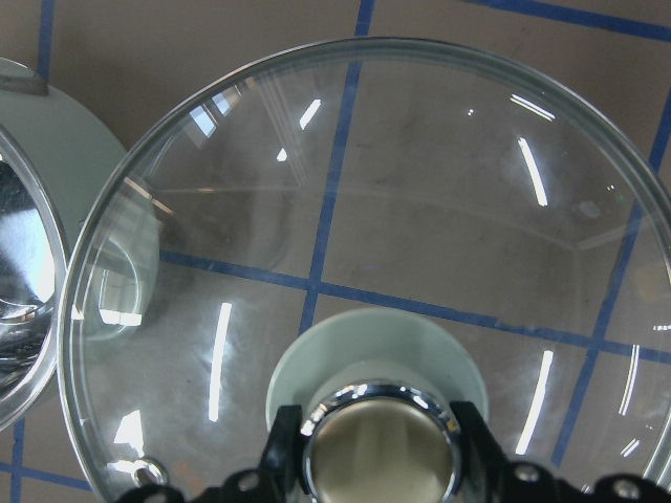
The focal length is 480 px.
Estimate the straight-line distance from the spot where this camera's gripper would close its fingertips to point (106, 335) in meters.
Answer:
0.123

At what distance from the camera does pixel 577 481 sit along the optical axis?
1.374ft

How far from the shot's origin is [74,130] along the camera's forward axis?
0.317 m

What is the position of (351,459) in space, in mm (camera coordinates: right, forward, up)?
(3, 129, -56)

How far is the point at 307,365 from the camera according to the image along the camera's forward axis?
155 mm

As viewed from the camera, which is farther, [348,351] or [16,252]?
[16,252]

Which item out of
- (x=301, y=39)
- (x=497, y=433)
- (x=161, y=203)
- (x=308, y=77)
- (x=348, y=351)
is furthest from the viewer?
(x=497, y=433)

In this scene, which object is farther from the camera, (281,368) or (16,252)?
(16,252)

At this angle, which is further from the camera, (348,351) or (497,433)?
(497,433)

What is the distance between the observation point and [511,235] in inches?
14.80

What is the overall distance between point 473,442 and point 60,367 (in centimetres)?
15.7

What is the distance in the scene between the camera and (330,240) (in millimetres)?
374

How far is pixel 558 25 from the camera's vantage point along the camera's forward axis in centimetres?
35.2

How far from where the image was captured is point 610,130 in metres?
0.169

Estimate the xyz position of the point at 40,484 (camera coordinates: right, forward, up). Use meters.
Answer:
(-0.286, 0.455, -0.224)

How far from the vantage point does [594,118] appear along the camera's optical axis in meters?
0.169

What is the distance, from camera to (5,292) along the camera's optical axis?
373 mm

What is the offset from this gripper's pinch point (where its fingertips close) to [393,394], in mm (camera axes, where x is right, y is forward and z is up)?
(3, -27, 20)

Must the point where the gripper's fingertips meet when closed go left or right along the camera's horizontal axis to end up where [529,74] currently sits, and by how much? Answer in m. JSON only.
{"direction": "right", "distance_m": 0.055}

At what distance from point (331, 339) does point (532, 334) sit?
0.962 feet

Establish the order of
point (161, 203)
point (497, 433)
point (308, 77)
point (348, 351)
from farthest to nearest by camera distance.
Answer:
1. point (497, 433)
2. point (161, 203)
3. point (308, 77)
4. point (348, 351)

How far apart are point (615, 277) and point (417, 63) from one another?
0.292 meters

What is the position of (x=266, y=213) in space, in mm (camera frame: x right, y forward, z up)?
(-53, 341, 25)

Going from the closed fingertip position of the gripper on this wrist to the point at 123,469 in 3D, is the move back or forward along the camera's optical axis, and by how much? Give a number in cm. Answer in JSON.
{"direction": "forward", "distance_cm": 3.9}

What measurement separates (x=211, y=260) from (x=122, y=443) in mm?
144

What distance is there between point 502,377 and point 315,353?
297 millimetres

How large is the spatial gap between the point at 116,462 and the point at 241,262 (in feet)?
0.576
